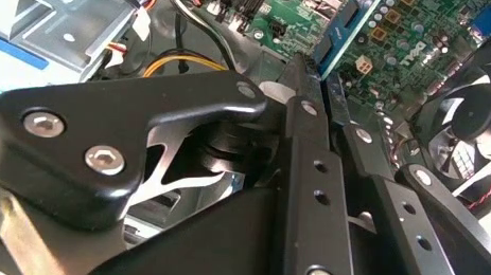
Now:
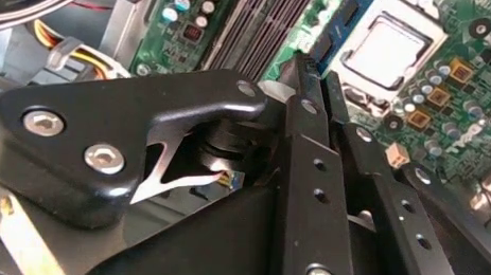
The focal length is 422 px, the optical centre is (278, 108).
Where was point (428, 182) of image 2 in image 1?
on the gripper
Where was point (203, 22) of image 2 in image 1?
out of view
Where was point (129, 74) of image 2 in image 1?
out of view
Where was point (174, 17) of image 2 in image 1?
out of view
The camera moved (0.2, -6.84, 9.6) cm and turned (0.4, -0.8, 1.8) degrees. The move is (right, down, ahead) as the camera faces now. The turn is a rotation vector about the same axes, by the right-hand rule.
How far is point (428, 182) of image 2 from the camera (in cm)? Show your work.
Same point in image 1: it moves with the camera, so can't triangulate
Estimated depth ≈ 12.0 cm
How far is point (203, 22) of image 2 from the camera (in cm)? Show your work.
Same point in image 1: out of view, so can't triangulate
Estimated depth ≈ 21.6 cm
